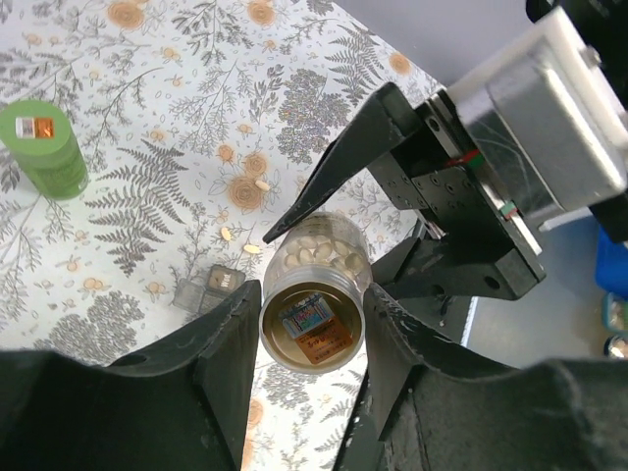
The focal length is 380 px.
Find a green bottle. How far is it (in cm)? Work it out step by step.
Location: (35, 130)
Edge pixels: (19, 167), (71, 130)
Apparent size = √((71 - 19)² + (167 - 130)²) = 64 px
Actual size ≈ 5.5 cm
Distance = focal length · actual size / apparent size = 380 · 5.5 / 64 = 32.7 cm
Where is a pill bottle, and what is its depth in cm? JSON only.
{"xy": [317, 277], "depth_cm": 13.9}
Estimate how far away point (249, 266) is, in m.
0.453
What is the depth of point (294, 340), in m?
0.144
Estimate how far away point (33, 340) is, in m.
0.354
